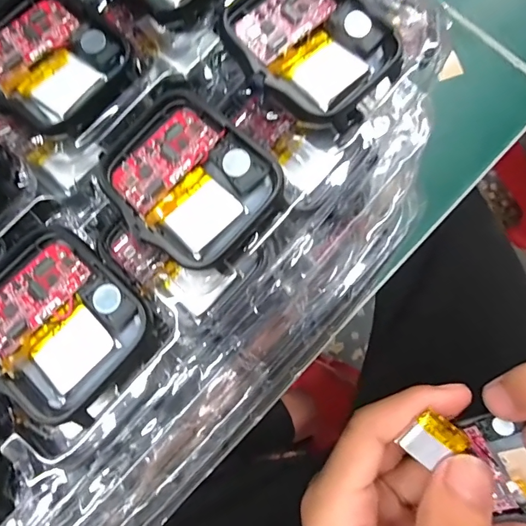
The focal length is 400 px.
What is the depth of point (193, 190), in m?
0.10
